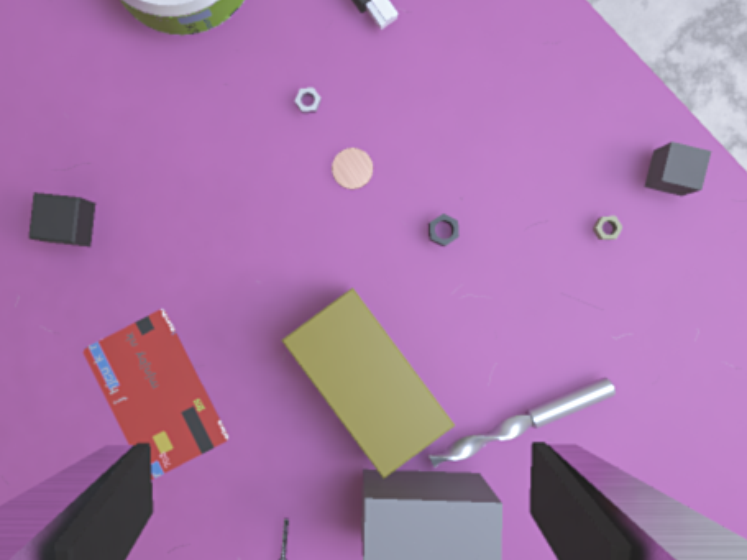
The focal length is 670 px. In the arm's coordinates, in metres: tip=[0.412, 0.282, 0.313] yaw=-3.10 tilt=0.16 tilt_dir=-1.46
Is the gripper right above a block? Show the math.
Block: pixel (430, 526)
Spot straight below the gripper: (345, 355)
Offset right in the image ≈ 0.042 m
Offset up in the image ≈ -0.083 m
Image right, in the arm's axes = (cos(yaw), sin(yaw)) = (cos(-3.10), sin(-3.10)) = (-0.999, -0.042)
Image up, in the arm's axes = (-sin(yaw), cos(yaw)) = (0.042, -0.999)
Move = offset right * image right + offset up * image up = 0.042 * (-0.999, -0.042) + (-0.083) * (0.042, -0.999) = (-0.045, 0.081) m
Target = tip + move = (0.412, 0.282) + (-0.045, 0.081) = (0.367, 0.363) m
Distance to move = sqrt((-0.045)^2 + 0.081^2) = 0.093 m
Lined up (within 0.02 m)? 0.093 >= 0.02, so no
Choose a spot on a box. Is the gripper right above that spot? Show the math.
Box: pixel (368, 383)
Spot straight below the gripper: (345, 355)
Offset right in the image ≈ 0.011 m
Offset up in the image ≈ -0.014 m
Image right, in the arm's axes = (cos(yaw), sin(yaw)) = (cos(-3.10), sin(-3.10)) = (-0.999, -0.042)
Image up, in the arm's axes = (-sin(yaw), cos(yaw)) = (0.042, -0.999)
Move = offset right * image right + offset up * image up = 0.011 * (-0.999, -0.042) + (-0.014) * (0.042, -0.999) = (-0.012, 0.014) m
Target = tip + move = (0.412, 0.282) + (-0.012, 0.014) = (0.400, 0.296) m
Distance to move = sqrt((-0.012)^2 + 0.014^2) = 0.018 m
Lined up (within 0.02 m)? 0.018 < 0.02, so yes
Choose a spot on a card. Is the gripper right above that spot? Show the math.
Card: pixel (156, 393)
Spot straight below the gripper: (345, 355)
Offset right in the image ≈ -0.110 m
Offset up in the image ≈ -0.025 m
Image right, in the arm's axes = (cos(yaw), sin(yaw)) = (cos(-3.10), sin(-3.10)) = (-0.999, -0.042)
Image up, in the arm's axes = (-sin(yaw), cos(yaw)) = (0.042, -0.999)
Move = offset right * image right + offset up * image up = -0.110 * (-0.999, -0.042) + (-0.025) * (0.042, -0.999) = (0.109, 0.030) m
Target = tip + move = (0.412, 0.282) + (0.109, 0.030) = (0.521, 0.312) m
Distance to move = sqrt(0.109^2 + 0.030^2) = 0.113 m
Lined up (within 0.02 m)? 0.113 >= 0.02, so no
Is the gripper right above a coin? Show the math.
Coin: pixel (352, 168)
Spot straight below the gripper: (345, 355)
Offset right in the image ≈ 0.004 m
Offset up in the image ≈ 0.104 m
Image right, in the arm's axes = (cos(yaw), sin(yaw)) = (cos(-3.10), sin(-3.10)) = (-0.999, -0.042)
Image up, in the arm's axes = (-sin(yaw), cos(yaw)) = (0.042, -0.999)
Move = offset right * image right + offset up * image up = 0.004 * (-0.999, -0.042) + 0.104 * (0.042, -0.999) = (0.000, -0.104) m
Target = tip + move = (0.412, 0.282) + (0.000, -0.104) = (0.412, 0.178) m
Distance to move = sqrt(0.000^2 + (-0.104)^2) = 0.104 m
Lined up (within 0.02 m)? 0.104 >= 0.02, so no
